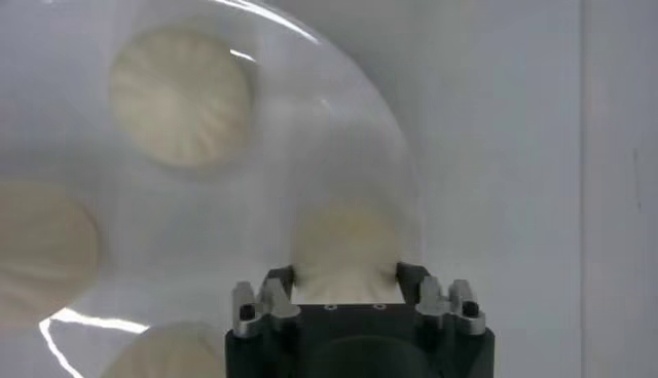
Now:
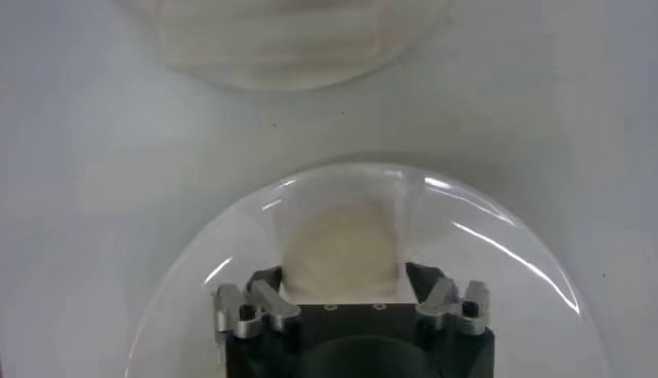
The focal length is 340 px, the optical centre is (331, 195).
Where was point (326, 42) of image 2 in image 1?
out of view
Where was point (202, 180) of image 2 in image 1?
out of view
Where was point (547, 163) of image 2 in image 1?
[416, 62]
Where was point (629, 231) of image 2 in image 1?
[470, 141]
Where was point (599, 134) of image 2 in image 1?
[465, 49]
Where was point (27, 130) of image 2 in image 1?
out of view
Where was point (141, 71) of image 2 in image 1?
out of view
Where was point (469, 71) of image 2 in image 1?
out of view
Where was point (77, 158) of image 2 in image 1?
out of view
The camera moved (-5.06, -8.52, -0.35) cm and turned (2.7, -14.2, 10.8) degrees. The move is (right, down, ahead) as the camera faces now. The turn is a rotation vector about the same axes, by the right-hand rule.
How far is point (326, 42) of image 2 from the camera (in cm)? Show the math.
Match in image 1: out of view, so can't triangulate
Depth by eye ≈ 25.4 cm
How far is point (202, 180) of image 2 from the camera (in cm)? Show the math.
Match in image 1: out of view, so can't triangulate
Depth by eye ≈ 25.1 cm
